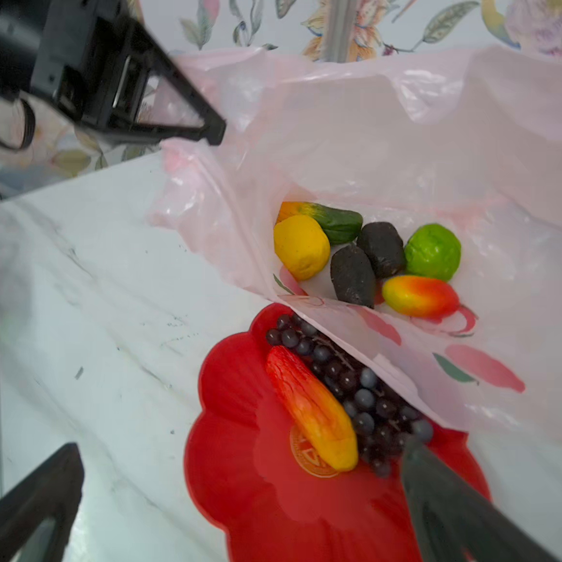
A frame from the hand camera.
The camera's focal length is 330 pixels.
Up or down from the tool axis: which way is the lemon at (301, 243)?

For pointing at the lemon at (301, 243), the required vertical shift in the gripper frame is down.

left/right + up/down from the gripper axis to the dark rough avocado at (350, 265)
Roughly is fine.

Move the gripper 0.13 metres right and 0.07 metres down.

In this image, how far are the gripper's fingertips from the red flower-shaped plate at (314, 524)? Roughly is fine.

Estimated at 0.25 metres.

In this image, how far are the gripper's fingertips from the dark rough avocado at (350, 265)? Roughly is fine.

Estimated at 0.33 metres.

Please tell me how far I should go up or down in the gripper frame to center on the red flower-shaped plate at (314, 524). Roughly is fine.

The gripper should go 0.22 metres down.

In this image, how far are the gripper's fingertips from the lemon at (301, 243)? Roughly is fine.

Estimated at 0.32 metres.

